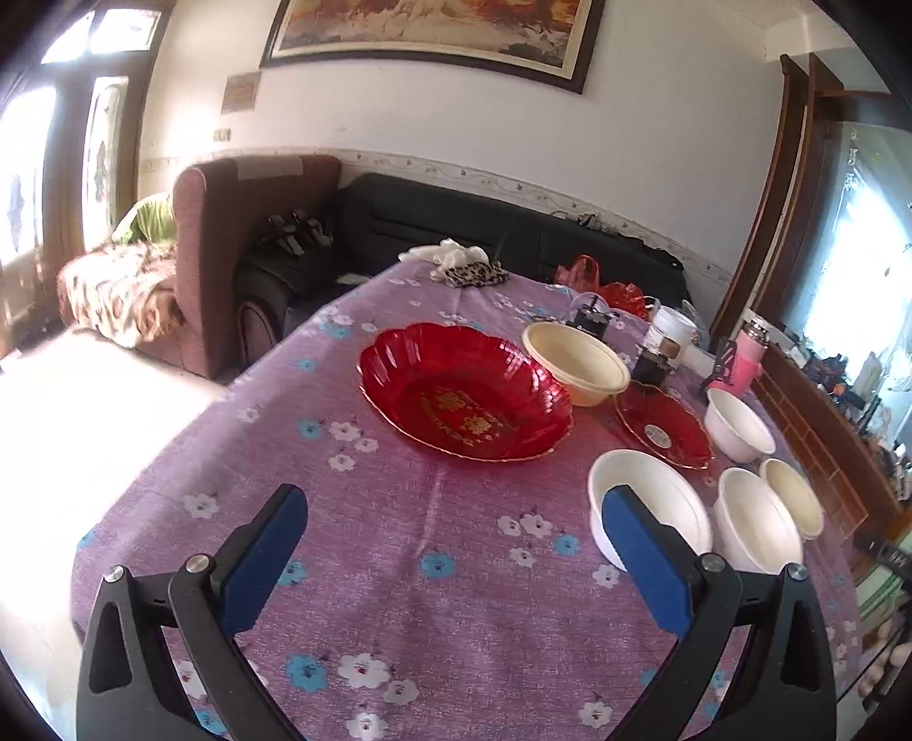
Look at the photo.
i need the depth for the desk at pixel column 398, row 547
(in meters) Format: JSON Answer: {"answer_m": 0.215}
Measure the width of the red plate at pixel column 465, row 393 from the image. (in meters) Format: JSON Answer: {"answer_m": 0.201}
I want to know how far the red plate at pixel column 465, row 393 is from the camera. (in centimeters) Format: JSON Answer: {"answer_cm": 37.8}
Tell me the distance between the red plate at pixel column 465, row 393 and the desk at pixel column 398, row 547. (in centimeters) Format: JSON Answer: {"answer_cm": 19.8}
